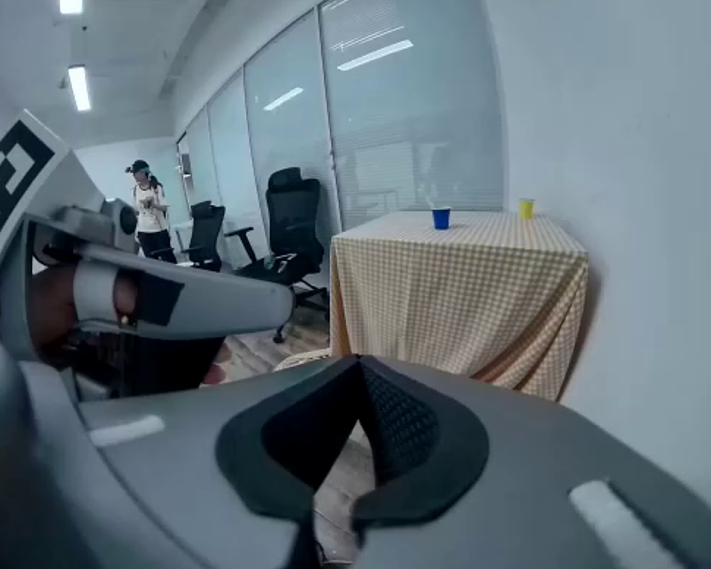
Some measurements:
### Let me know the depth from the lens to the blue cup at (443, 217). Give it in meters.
approximately 0.70 meters

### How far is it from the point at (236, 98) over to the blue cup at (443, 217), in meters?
approximately 2.52 meters

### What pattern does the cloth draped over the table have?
The tablecloth has a small checked pattern.

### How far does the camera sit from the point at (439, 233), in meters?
approximately 0.68 meters

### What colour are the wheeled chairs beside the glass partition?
Black

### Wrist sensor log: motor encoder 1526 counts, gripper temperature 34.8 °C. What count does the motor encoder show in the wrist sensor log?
The motor encoder shows 1526 counts.

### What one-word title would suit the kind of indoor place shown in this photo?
Office

